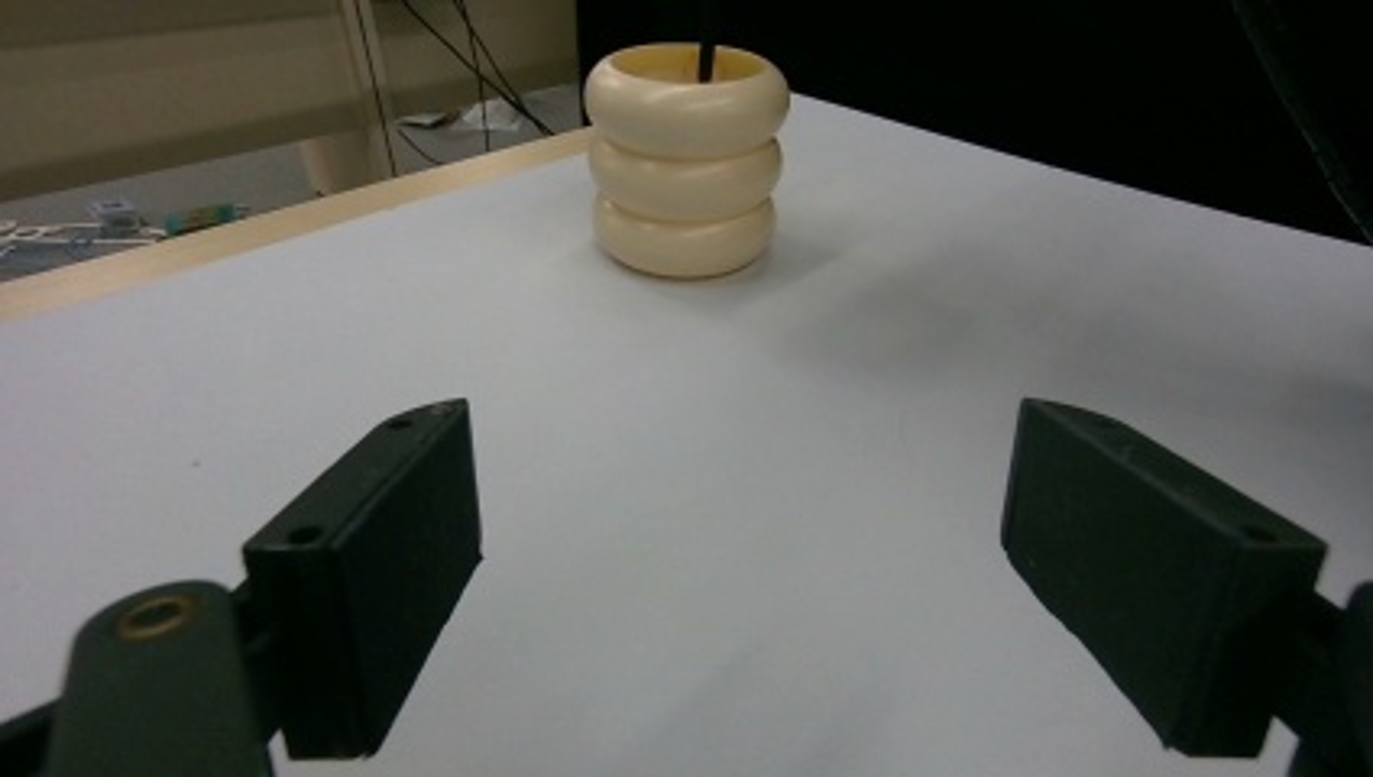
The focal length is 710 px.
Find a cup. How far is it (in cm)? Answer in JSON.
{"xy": [684, 157], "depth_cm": 33.0}
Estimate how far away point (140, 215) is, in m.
1.778
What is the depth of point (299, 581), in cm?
6.6
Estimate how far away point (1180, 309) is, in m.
0.370
